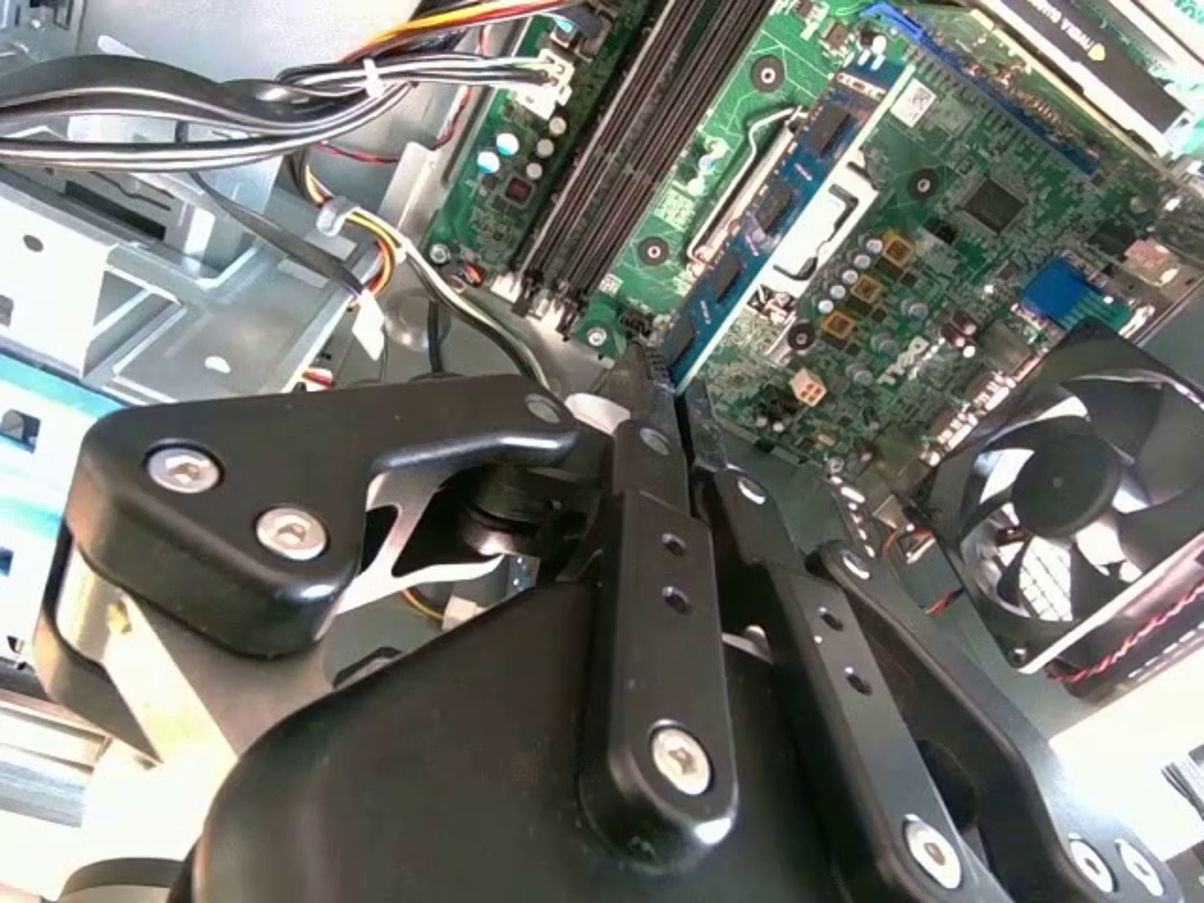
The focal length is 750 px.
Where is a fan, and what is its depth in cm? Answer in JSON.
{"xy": [1082, 497], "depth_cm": 23.4}
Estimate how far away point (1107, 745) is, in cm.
22.4
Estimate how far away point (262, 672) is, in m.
0.073
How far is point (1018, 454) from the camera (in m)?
0.268
